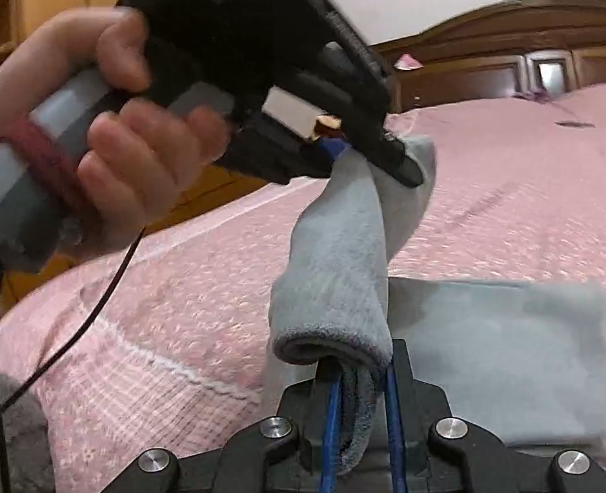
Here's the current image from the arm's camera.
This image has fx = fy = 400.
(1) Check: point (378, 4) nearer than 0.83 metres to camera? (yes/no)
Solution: no
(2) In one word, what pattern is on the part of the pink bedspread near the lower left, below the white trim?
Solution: Checked
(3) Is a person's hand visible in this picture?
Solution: Yes, at the left.
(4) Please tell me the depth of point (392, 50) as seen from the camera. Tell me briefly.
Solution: Roughly 2.0 metres from the viewpoint.
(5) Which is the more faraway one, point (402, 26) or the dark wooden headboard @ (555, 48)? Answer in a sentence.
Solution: My answer is point (402, 26).
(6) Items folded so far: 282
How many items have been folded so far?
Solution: 282 items
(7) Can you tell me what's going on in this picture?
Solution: A hand holds a black gripper that is pinching a folded grey cloth over a bed with a pink cover, while another gripper with blue-edged jaws holds the cloth from below.
